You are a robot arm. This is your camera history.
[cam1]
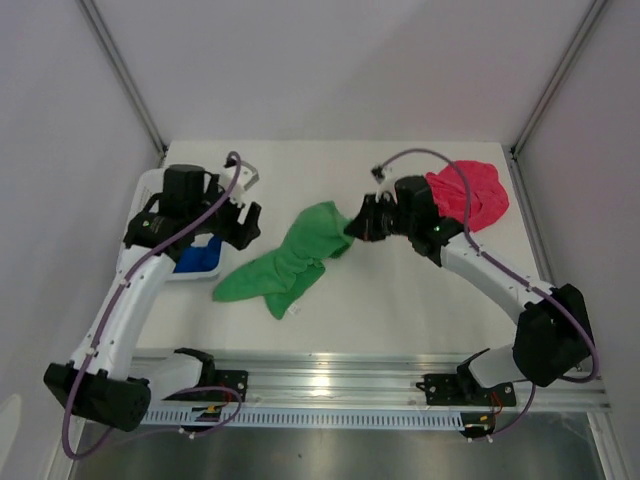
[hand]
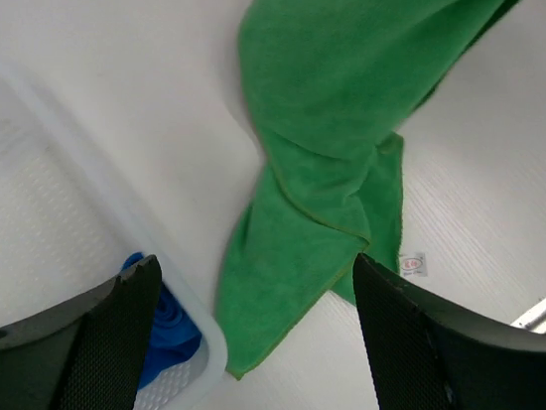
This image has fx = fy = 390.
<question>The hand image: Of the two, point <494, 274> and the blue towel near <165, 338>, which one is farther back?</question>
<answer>Point <494, 274></answer>
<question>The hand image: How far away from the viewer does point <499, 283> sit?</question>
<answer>15 in</answer>
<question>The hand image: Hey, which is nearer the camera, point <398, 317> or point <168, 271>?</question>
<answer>Point <398, 317></answer>
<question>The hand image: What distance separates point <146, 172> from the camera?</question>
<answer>16 in</answer>
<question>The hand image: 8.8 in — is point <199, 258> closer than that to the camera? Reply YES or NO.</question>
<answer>NO</answer>
